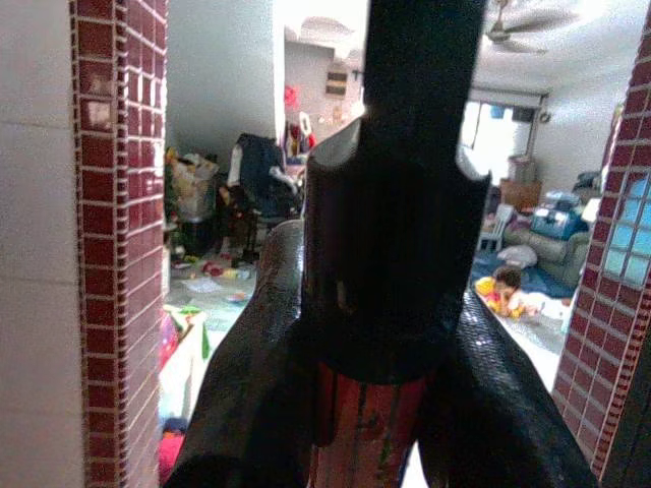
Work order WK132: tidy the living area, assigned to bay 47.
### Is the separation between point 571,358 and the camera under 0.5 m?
no

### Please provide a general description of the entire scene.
A large dark object, apparently part of the gripping device, fills the centre of the view between door edges covered in small dark red tiles. Beyond it lies an untidy room with items scattered on the floor, piled belongings on the left and a sofa on the right. A child in yellow clothing is low on the floor near the sofa, and a bright window is visible at the back.

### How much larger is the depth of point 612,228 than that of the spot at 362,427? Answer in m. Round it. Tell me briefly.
Point 612,228 is farther by 0.71 m.

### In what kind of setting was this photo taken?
The photo shows a cluttered living area in a home, viewed through a tiled doorway.

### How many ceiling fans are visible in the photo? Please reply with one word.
One

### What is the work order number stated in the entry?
The work order number is WK132.

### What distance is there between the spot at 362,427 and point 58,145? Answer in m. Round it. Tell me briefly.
Around 0.66 m, point to point.

